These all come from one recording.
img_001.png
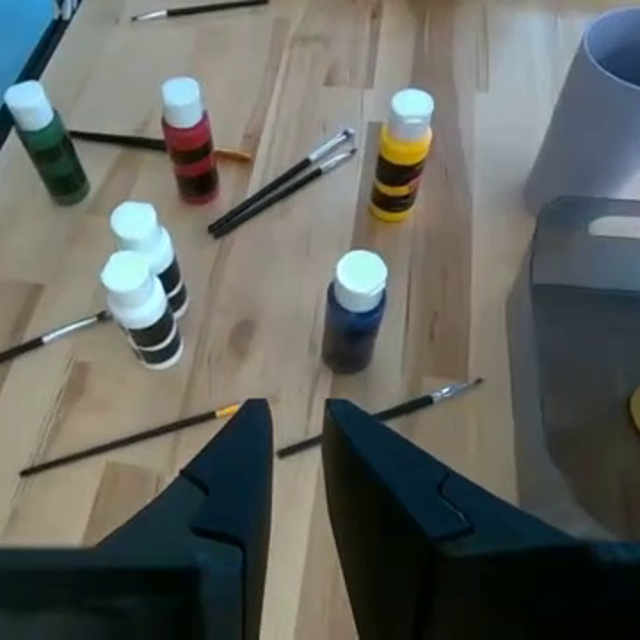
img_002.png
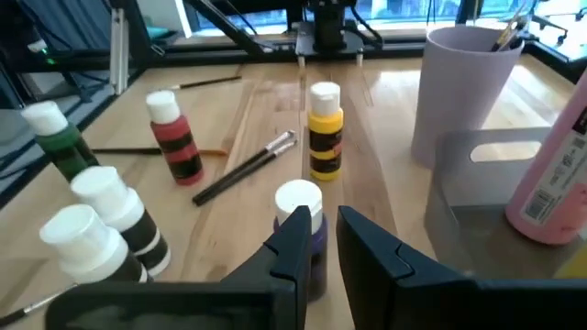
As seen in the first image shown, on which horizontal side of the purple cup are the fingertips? left
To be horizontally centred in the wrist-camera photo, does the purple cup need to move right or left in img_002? left
